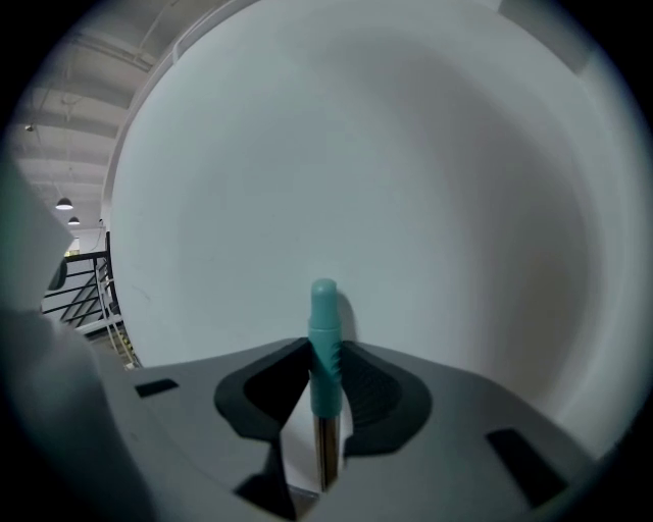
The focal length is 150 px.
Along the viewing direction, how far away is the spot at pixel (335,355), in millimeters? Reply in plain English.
The depth of the spot at pixel (335,355) is 98 mm.

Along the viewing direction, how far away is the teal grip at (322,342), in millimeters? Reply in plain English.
The depth of the teal grip at (322,342) is 97 mm.

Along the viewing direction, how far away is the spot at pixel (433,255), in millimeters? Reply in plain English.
The depth of the spot at pixel (433,255) is 87 mm.

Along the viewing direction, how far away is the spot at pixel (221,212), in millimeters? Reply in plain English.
The depth of the spot at pixel (221,212) is 131 mm.

